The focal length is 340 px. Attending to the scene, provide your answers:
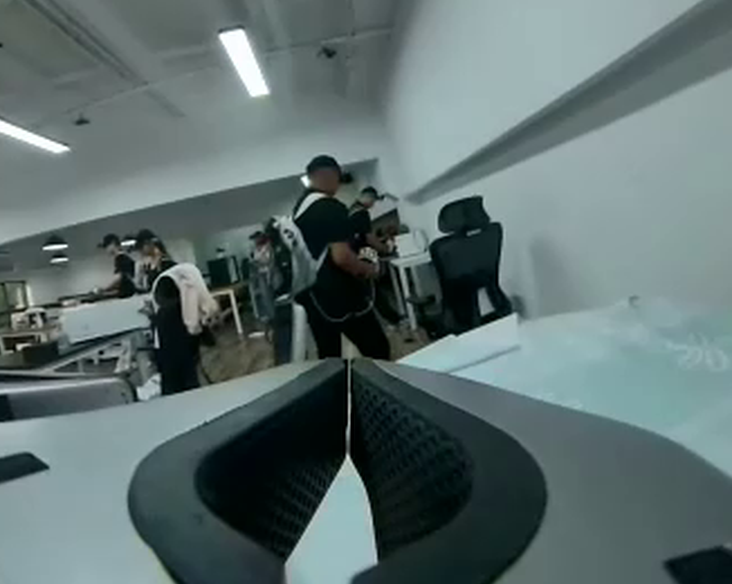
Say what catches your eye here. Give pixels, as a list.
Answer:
- tablecloth (699, 400)

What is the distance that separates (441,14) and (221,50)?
2504 millimetres

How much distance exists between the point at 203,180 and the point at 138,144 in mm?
1159

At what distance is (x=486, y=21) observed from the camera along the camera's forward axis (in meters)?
1.314

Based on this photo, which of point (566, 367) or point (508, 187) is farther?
point (508, 187)

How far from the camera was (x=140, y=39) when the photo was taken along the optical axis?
2.290m

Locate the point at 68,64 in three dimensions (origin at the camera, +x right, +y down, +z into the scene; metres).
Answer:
(-3.251, -2.179, 2.344)

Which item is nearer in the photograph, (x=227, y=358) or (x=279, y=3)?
(x=279, y=3)

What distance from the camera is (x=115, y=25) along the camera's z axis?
1992 mm

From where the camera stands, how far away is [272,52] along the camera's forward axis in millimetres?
2717

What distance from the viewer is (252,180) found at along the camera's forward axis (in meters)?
4.313

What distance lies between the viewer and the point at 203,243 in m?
5.101

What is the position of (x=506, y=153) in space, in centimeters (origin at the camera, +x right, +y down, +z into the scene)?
(89.6, -82.7, 191.4)

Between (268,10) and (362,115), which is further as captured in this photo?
(362,115)

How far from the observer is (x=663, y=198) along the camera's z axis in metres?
0.973

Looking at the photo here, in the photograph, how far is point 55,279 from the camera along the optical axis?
190.59 inches

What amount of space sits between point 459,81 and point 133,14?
9.482 feet

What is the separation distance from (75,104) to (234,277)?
3381mm
